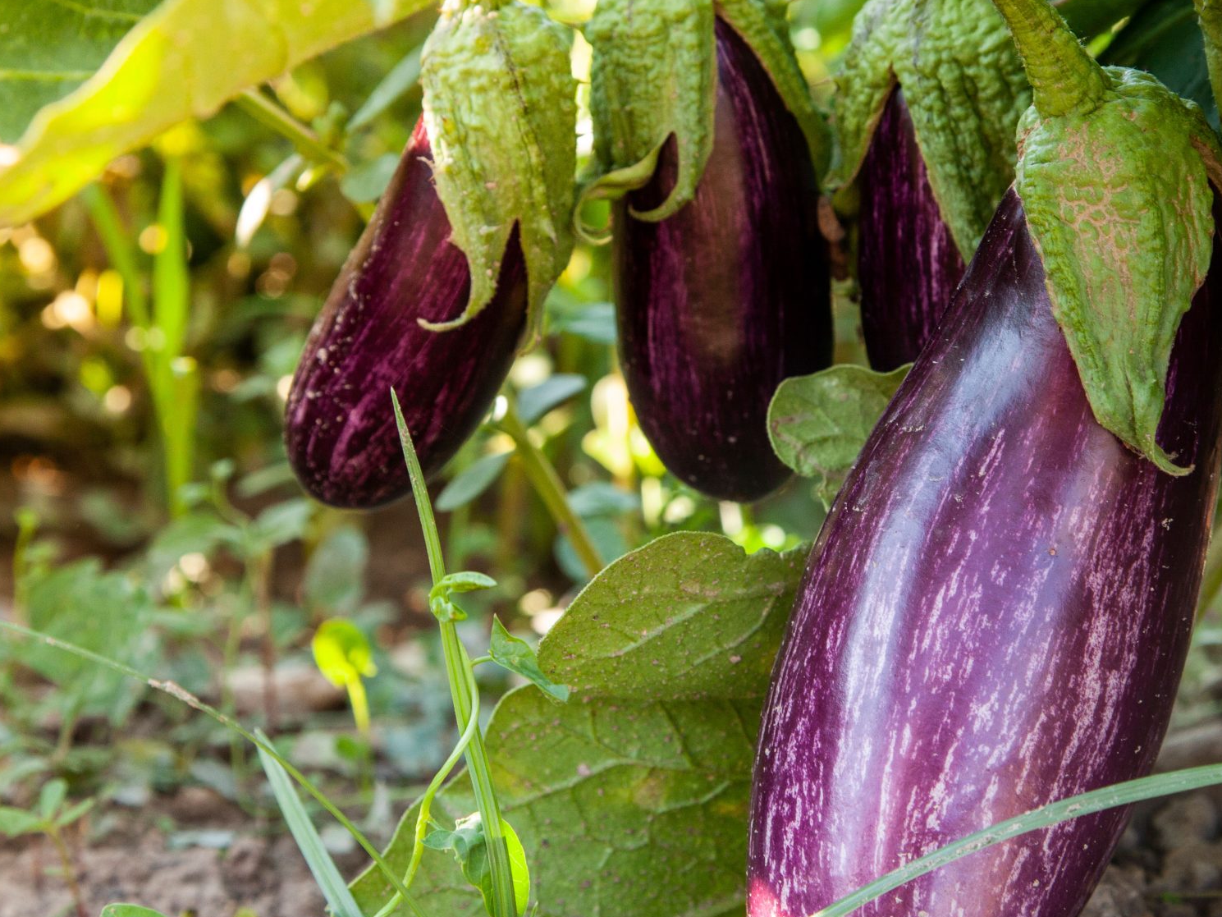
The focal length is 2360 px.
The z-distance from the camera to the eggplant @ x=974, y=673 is 40.0cm.
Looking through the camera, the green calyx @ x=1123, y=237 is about 39.8cm away.
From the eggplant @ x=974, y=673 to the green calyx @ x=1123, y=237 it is 7.7cm.
